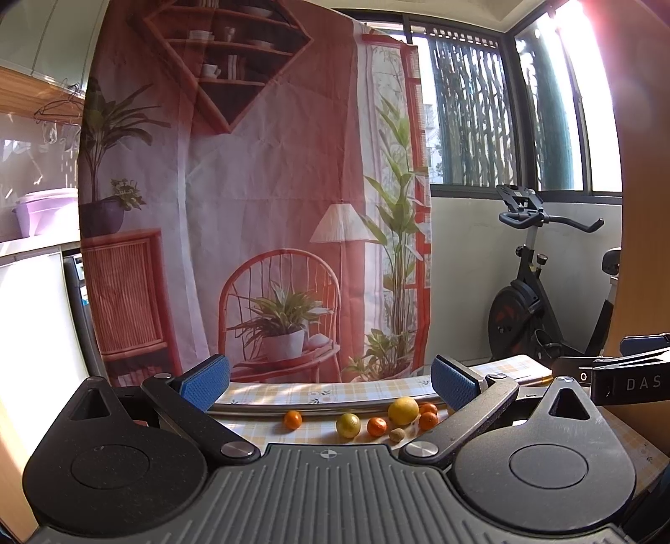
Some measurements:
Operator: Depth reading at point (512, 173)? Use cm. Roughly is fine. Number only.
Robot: 169
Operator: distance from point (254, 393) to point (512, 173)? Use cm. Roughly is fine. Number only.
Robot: 194
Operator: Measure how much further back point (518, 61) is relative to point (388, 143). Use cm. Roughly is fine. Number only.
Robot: 37
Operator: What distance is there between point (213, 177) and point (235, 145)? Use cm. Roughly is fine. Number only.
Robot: 11
